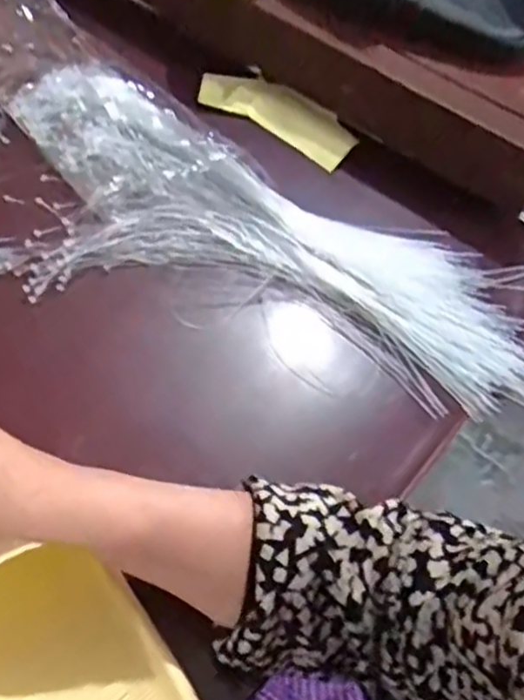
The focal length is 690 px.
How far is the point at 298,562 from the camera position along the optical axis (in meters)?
0.348

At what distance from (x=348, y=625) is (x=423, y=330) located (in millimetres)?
245

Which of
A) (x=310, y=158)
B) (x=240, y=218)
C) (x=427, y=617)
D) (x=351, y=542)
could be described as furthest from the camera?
(x=310, y=158)

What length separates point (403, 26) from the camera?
1.951 feet

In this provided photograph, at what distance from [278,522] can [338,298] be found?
23.1cm

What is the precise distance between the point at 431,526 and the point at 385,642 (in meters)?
0.065

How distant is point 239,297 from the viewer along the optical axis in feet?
1.804

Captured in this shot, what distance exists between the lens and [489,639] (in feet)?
1.000

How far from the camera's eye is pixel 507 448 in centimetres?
136.6

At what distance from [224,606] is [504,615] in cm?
14.3

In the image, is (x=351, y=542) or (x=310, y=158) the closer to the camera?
(x=351, y=542)

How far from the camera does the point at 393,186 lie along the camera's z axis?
671mm

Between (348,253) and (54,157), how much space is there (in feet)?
0.911

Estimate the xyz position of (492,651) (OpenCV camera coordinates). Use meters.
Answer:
(0.100, 0.132, 0.303)

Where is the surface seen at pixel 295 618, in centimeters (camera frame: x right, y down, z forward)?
(1.7, 13.8, 35.3)

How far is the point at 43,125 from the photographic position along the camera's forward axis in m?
0.628

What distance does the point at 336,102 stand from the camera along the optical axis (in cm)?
65.6

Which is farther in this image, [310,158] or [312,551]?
[310,158]

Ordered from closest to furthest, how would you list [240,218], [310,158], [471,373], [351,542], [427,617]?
[427,617]
[351,542]
[471,373]
[240,218]
[310,158]

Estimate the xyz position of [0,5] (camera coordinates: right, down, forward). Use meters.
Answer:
(-0.271, -0.356, 0.709)

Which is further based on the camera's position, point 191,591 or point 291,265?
point 291,265

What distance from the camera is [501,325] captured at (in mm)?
540

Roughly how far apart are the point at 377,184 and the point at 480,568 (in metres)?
0.448
